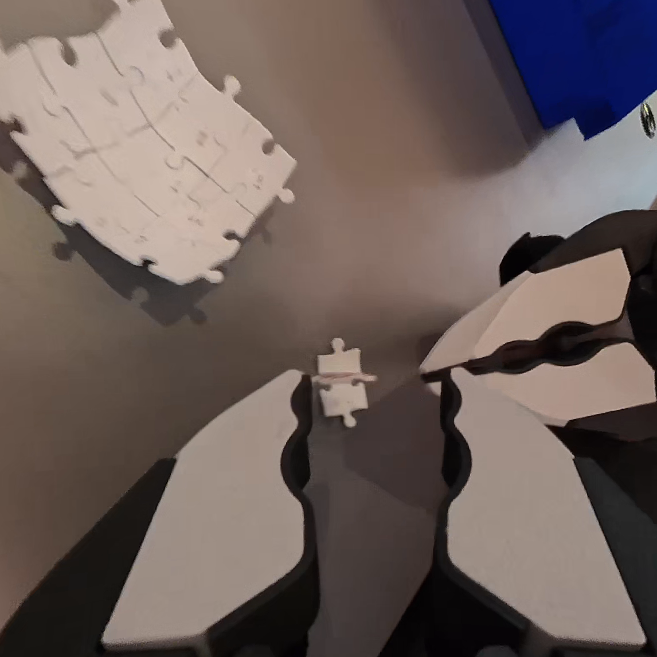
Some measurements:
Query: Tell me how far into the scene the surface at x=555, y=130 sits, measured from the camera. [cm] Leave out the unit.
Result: 37.5
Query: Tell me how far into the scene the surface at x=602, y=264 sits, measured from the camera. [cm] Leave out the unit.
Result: 17.5
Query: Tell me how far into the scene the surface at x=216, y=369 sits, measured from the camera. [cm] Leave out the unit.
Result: 19.4
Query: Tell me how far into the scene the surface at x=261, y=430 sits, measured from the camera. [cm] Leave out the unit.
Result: 10.0
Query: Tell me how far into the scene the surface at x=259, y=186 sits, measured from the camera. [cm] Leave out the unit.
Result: 20.5
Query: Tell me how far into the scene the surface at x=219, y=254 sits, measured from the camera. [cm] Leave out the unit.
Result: 18.8
